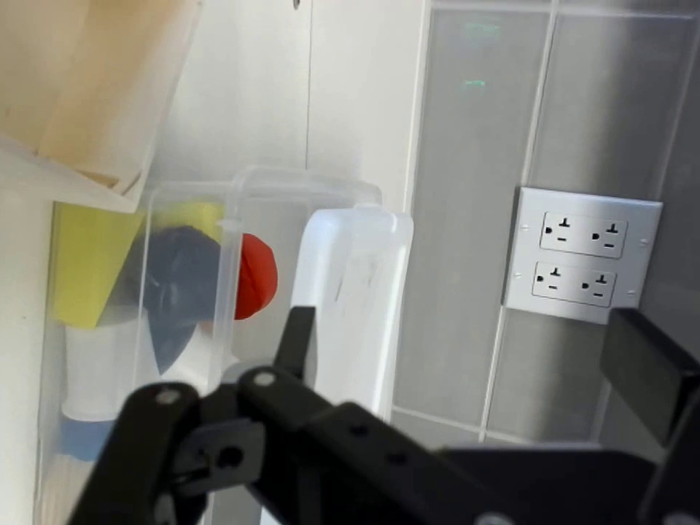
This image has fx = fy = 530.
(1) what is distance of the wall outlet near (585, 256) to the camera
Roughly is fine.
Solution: Looks like 46 centimeters.
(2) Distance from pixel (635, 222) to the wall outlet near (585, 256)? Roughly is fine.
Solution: Close to 5 centimeters.
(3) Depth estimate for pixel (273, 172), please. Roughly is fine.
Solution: I'd estimate 45 centimeters.
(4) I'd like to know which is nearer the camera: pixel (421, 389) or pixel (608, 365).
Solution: It's pixel (608, 365).
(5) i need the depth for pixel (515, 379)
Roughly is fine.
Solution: Roughly 51 centimeters.
